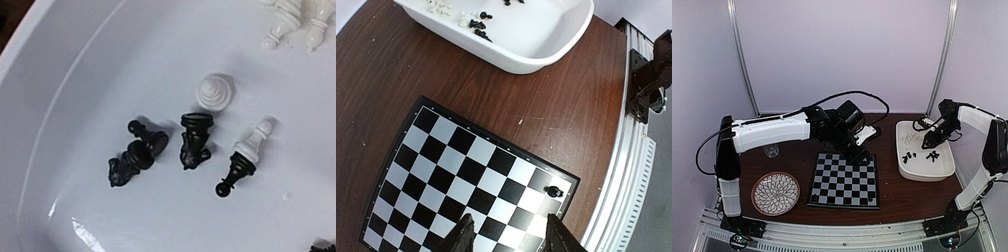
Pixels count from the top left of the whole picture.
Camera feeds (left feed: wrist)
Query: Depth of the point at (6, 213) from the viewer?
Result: Along the camera's viewing axis, the point at (6, 213) is 7.1 in out.
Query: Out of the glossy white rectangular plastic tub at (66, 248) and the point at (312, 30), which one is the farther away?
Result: When the glossy white rectangular plastic tub at (66, 248) and the point at (312, 30) are compared by camera distance, the farther is the glossy white rectangular plastic tub at (66, 248).
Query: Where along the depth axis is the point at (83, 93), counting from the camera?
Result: The picture puts the point at (83, 93) at a depth of 7.0 in.
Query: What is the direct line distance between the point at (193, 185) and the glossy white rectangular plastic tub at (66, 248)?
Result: Measured in 3D, the distance from the point at (193, 185) to the glossy white rectangular plastic tub at (66, 248) is 3.9 in.
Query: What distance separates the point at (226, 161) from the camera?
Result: Looking through the camera, the point at (226, 161) is about 7.1 in away.
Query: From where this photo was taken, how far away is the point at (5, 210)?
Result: The z-distance from the camera to the point at (5, 210) is 7.0 in.
